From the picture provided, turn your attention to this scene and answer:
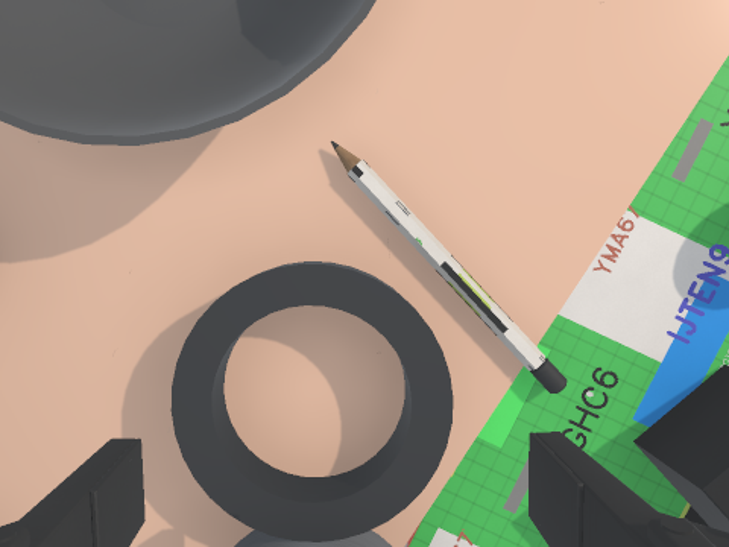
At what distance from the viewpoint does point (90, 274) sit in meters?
0.242

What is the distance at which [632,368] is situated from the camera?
25.5cm

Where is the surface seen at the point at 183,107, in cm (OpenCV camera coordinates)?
(-6.5, -5.9, 20.7)

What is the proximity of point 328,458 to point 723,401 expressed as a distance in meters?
0.155

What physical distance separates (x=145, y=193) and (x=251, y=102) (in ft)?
0.275

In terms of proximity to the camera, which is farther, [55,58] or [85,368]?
[85,368]

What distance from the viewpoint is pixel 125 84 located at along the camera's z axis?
219mm

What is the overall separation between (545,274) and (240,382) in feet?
0.439

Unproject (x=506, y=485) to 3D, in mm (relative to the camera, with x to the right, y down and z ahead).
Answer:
(59, 89, 256)

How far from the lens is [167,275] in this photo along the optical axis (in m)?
0.243

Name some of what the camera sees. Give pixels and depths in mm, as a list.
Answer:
- pencil (451, 271): 239 mm

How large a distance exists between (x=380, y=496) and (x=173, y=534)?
0.095m

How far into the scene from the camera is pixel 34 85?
20.2cm

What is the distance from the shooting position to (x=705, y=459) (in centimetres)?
21.9

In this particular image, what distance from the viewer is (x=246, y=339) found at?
0.246 meters

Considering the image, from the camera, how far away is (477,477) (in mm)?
256
